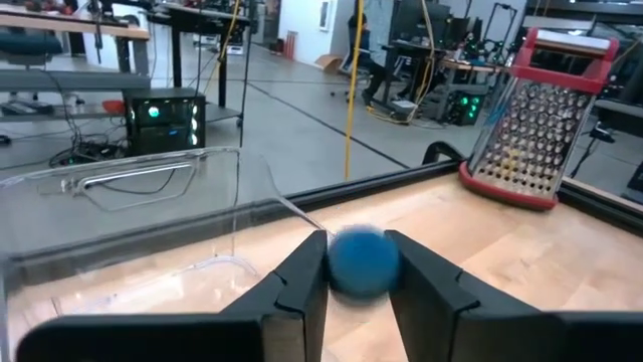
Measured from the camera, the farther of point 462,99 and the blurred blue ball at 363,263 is point 462,99.
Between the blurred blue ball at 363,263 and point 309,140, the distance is 3.1 m.
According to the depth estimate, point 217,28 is 2.7 m from the camera.
